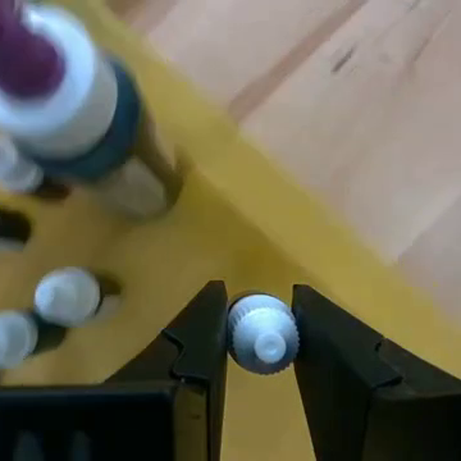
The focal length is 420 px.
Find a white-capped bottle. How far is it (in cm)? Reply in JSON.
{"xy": [76, 293], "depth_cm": 13.4}
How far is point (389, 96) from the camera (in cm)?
17.6
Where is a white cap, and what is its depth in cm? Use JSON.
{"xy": [263, 333], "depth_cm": 8.6}
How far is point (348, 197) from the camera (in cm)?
17.3
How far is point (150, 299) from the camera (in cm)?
17.3
